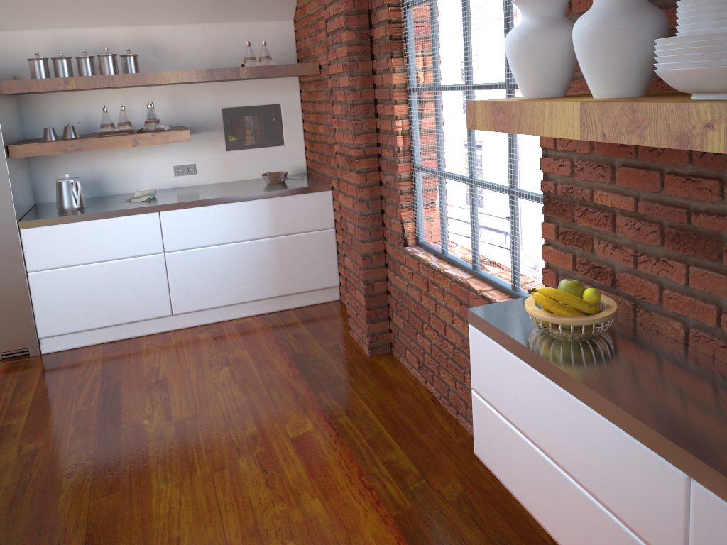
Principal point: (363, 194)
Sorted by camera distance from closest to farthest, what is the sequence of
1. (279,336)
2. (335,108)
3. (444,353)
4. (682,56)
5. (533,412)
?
(682,56) < (533,412) < (444,353) < (335,108) < (279,336)

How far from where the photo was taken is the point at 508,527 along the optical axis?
2162 mm

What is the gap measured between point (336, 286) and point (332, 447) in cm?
186

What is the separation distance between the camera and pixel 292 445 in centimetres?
275

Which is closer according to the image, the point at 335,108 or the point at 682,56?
the point at 682,56

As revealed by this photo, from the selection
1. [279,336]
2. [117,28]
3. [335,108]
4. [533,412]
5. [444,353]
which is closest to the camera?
[533,412]

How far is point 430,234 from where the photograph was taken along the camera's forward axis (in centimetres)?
304

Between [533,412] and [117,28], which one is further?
[117,28]

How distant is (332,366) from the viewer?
3.50 metres

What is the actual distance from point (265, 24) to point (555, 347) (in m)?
3.85

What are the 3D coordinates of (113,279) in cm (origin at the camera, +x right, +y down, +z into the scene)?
(-161, 55, 401)

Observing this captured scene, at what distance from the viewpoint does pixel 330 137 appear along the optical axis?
430cm

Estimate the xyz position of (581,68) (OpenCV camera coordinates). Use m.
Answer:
(0.48, -0.27, 1.36)

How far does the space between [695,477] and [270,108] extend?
4193 mm

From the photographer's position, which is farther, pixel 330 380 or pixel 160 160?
pixel 160 160

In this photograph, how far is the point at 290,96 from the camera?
4.94 meters

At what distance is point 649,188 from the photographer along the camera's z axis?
5.15 feet

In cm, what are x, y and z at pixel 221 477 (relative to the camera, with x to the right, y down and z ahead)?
(-58, 116, 256)

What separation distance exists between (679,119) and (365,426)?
7.37ft

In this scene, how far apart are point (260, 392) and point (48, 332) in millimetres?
1606

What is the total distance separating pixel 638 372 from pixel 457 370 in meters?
1.46

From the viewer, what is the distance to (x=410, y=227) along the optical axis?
3.24m

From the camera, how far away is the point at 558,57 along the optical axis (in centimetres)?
152
